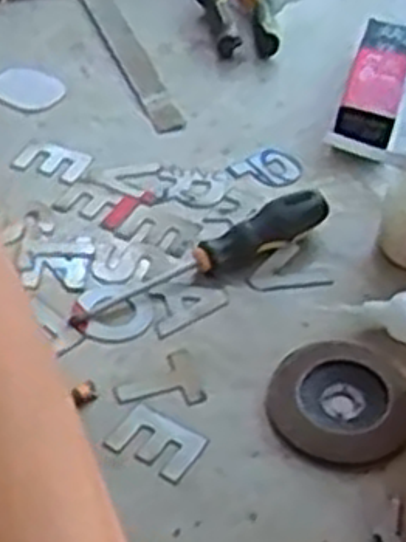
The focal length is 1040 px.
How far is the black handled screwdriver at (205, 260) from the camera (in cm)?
73.2
